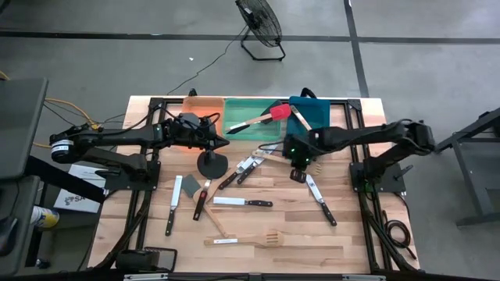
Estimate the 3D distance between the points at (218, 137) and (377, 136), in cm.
50.5
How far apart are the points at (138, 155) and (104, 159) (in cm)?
13.5
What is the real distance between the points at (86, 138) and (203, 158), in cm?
33.8
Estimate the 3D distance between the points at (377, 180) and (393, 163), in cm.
12.8
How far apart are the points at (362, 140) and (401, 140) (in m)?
0.095
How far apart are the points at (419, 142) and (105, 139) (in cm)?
86.3
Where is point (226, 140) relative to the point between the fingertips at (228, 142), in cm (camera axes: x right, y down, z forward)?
-0.8, -0.6, -1.1
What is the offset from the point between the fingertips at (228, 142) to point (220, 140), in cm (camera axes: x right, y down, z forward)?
-2.5, -0.6, -2.9
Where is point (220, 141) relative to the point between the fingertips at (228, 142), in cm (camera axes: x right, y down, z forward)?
-2.5, -0.3, -3.1
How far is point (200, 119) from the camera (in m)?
0.825
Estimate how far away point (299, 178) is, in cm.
84.9
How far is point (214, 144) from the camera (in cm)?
84.9
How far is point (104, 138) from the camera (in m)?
0.693
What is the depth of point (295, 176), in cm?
84.7
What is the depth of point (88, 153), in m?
0.750
